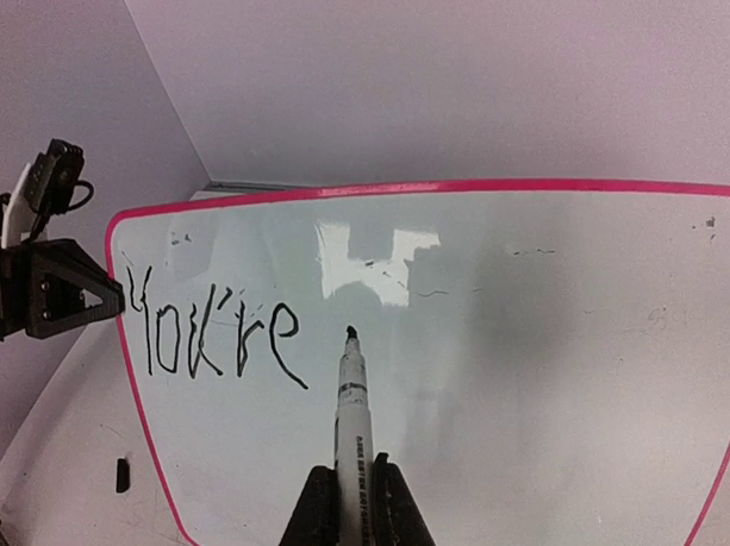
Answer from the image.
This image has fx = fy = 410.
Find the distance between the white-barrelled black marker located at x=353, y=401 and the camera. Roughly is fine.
roughly 11 centimeters
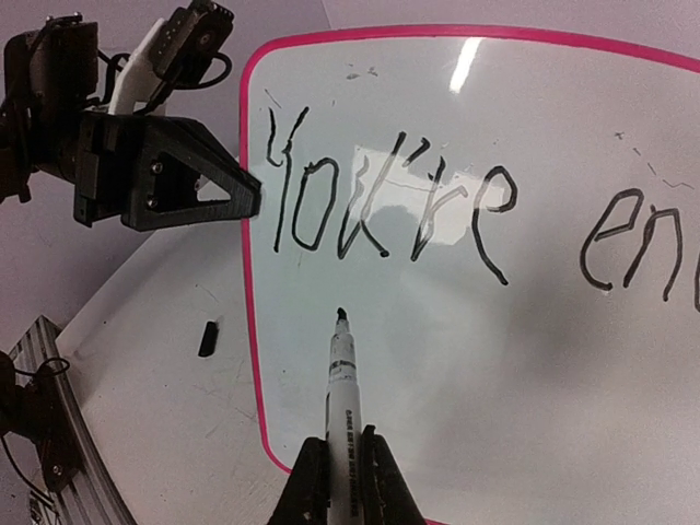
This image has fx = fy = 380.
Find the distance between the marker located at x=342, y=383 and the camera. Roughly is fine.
roughly 10 centimeters
